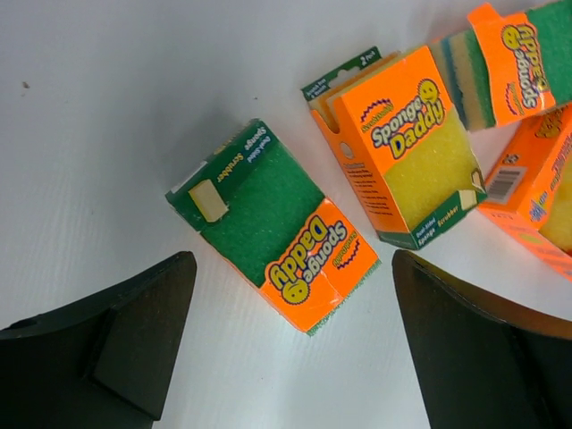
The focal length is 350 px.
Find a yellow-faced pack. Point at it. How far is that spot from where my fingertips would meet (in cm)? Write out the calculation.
Where the fingertips would meet: pixel (292, 260), depth ≈ 14.9 cm
Yellow-faced pack: pixel (416, 147), depth ≈ 22.3 cm
Forward = object depth - fingertip depth = 22.3 - 14.9 = 7.4 cm
Right of the fingertips ≈ 7.9 cm
Down from the fingertips ≈ -6.2 cm
Total distance = sqrt(forward^2 + right^2 + down^2) = sqrt(7.4^2 + 7.9^2 + (-6.2)^2) = 12.5 cm
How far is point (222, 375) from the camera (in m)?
0.26
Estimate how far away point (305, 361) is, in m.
0.27
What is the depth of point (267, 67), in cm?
23.8
